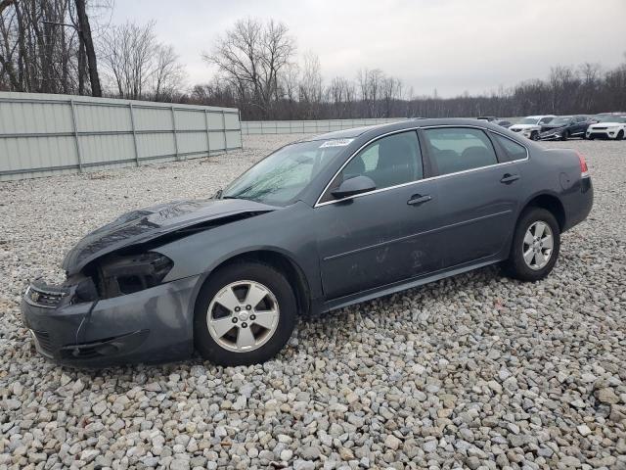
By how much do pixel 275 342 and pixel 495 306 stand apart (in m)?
1.99

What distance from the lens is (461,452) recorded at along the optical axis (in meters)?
2.29

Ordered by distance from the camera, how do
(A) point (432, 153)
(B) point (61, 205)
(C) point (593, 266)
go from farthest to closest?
(B) point (61, 205) → (C) point (593, 266) → (A) point (432, 153)

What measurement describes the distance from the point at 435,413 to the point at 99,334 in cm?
197

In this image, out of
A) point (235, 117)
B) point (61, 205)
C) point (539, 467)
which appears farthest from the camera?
point (235, 117)

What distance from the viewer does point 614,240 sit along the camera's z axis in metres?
5.79

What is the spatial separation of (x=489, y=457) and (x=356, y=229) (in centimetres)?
164

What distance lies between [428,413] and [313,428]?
66 centimetres

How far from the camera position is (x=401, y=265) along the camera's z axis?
3543 millimetres

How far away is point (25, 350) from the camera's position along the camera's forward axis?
344 centimetres

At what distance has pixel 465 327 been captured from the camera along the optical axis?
3605mm

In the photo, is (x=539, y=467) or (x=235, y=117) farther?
(x=235, y=117)

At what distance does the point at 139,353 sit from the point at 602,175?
42.6ft

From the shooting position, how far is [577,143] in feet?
80.7

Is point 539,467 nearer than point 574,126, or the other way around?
point 539,467

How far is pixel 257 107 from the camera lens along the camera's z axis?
2415 inches

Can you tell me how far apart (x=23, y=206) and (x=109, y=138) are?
685 cm

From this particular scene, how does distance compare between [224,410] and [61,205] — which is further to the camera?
[61,205]

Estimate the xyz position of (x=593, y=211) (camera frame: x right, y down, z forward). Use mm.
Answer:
(4685, -401, 7754)

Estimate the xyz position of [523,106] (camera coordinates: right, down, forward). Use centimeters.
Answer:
(3420, -2087, 7525)

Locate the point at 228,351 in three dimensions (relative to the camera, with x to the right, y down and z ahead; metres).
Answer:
(-0.54, 0.75, 2.98)

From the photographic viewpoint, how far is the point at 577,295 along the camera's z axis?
13.5 feet

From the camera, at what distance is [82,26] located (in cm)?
2122
